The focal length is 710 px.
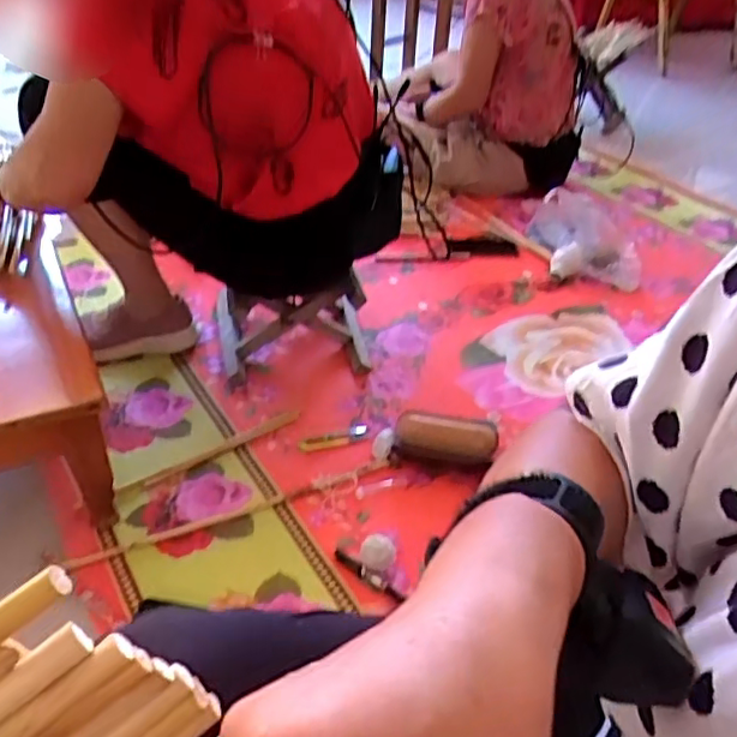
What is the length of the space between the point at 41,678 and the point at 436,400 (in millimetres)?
1008

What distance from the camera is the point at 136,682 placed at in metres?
0.226

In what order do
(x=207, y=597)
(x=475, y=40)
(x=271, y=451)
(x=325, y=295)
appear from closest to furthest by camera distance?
(x=207, y=597) → (x=271, y=451) → (x=325, y=295) → (x=475, y=40)

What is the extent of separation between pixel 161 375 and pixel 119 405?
4.03 inches

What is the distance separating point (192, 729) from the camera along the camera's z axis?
0.812 ft

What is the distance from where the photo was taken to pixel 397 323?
4.405 ft

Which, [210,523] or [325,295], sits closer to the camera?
[210,523]

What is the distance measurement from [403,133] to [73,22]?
542 millimetres

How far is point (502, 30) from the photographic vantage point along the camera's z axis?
5.212 feet

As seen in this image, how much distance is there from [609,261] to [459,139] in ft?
1.648

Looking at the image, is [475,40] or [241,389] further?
[475,40]

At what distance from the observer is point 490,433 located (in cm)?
106.8

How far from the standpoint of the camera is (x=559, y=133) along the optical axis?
1792 millimetres

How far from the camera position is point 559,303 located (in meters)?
1.417

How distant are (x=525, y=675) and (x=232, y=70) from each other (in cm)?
99.6

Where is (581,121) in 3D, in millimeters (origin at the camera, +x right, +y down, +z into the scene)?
(570, -660, 1889)

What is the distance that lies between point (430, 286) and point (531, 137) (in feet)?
1.862

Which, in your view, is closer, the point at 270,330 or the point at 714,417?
the point at 714,417

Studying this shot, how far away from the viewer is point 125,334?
50.73 inches

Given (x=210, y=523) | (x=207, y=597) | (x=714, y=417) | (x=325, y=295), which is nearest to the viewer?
(x=714, y=417)

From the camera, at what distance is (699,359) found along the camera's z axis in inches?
11.41

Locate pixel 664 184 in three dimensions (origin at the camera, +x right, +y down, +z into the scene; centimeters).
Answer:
(75.6, -47.1, 180.3)

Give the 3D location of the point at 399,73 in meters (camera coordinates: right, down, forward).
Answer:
(0.111, -1.069, 2.560)
